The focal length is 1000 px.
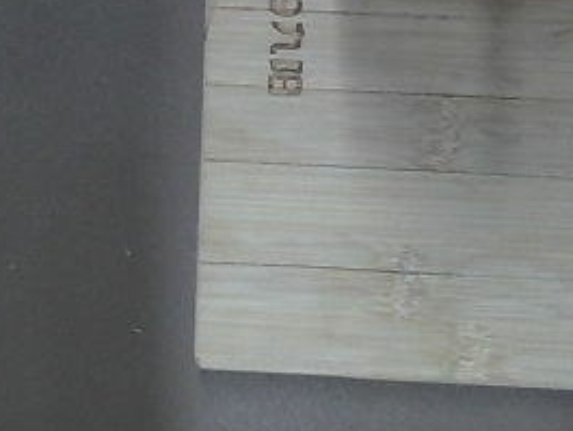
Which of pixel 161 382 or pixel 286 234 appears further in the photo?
pixel 161 382

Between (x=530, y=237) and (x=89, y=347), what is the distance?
0.463ft

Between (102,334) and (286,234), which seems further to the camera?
(102,334)

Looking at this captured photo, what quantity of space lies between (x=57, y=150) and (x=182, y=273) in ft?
0.181

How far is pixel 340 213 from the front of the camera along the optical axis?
297 mm

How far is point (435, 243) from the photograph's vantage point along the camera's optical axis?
297 millimetres

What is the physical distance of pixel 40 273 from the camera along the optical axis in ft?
1.036

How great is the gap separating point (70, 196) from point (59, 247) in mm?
17

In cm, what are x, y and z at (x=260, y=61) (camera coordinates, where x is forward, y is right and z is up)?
(29.1, -0.8, 4.5)

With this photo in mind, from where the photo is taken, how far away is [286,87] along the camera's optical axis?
29.2 cm

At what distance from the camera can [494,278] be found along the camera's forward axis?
298 millimetres

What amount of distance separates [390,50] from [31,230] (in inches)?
4.91

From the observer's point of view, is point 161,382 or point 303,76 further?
point 161,382

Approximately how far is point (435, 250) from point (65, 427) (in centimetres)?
13.2

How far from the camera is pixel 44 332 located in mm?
318

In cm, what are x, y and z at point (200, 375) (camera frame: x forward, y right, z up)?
(31.9, -2.8, -5.1)

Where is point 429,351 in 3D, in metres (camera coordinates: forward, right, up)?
(0.302, 0.043, -0.041)

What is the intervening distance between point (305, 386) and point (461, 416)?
0.050 metres

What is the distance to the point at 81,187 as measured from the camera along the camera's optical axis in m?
0.312

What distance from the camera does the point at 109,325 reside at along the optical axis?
31.8 centimetres

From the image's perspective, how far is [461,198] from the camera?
295mm
